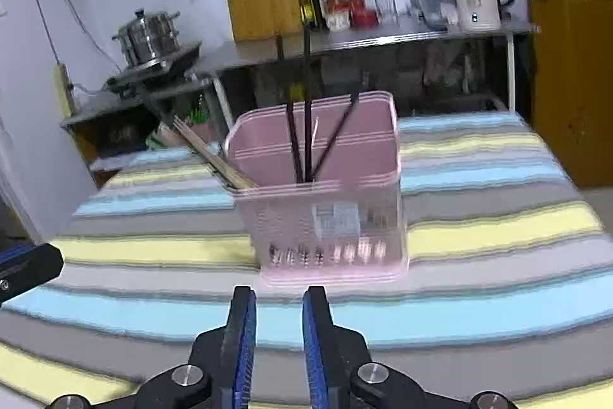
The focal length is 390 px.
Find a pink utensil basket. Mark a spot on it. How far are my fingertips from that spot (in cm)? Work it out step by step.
Where the fingertips would meet: at (279, 308), depth ~ 12.9 cm
Pink utensil basket: at (333, 229), depth ~ 32.8 cm
Forward = object depth - fingertip depth = 32.8 - 12.9 = 19.9 cm
Right of the fingertips ~ 4.7 cm
Down from the fingertips ~ -1.2 cm
Total distance = sqrt(forward**2 + right**2 + down**2) = sqrt(19.9**2 + 4.7**2 + (-1.2)**2) = 20.5 cm
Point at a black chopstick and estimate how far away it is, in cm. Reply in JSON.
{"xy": [279, 46], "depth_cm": 121.1}
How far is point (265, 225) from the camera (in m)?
0.341
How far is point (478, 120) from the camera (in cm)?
57.4
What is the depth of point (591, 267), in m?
0.260
